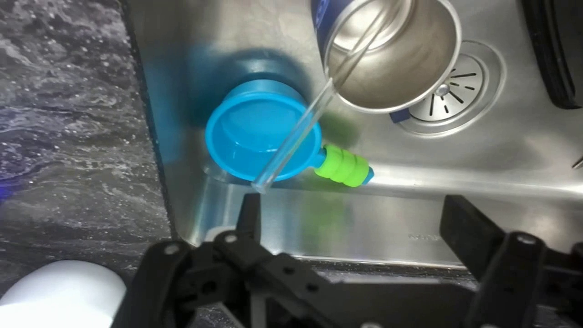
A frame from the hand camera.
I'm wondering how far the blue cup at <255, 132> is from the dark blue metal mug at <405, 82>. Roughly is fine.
Approximately 0.18 m.

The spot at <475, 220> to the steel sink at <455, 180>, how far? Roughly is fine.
Around 0.34 m, point to point.

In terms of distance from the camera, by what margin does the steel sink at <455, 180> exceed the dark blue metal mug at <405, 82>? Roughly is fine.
By about 0.18 m.

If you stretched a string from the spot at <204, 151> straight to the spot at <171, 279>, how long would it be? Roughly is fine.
Approximately 0.30 m.

